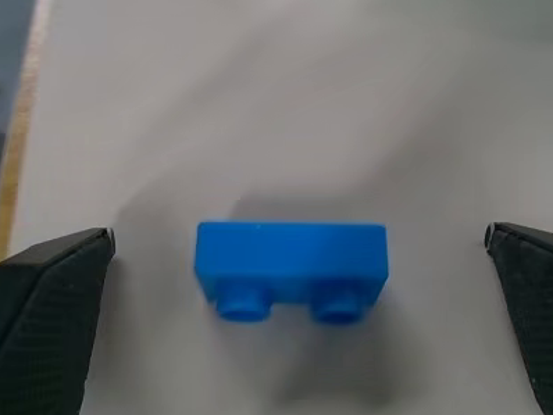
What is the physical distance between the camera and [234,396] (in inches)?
3.54

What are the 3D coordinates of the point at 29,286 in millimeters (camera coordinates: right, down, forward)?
(-31, 10, 70)

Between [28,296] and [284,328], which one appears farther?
[284,328]

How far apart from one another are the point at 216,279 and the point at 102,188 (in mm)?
35

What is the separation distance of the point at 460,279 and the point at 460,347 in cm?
1.2

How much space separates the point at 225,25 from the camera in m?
0.127

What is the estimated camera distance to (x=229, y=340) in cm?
9.4

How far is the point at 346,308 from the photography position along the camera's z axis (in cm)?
9.0

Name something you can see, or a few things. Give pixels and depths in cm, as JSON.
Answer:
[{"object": "small blue block", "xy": [292, 267], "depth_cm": 8.6}]

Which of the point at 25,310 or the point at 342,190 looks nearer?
the point at 25,310

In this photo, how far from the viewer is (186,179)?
0.356 ft

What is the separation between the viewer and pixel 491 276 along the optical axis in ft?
0.326

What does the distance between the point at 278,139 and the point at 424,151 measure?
3.0cm

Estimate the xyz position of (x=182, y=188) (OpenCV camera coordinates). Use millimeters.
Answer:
(-18, -4, 108)

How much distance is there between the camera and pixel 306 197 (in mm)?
106

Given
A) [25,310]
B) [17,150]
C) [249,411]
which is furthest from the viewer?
[17,150]

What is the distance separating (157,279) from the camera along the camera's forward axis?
0.326ft
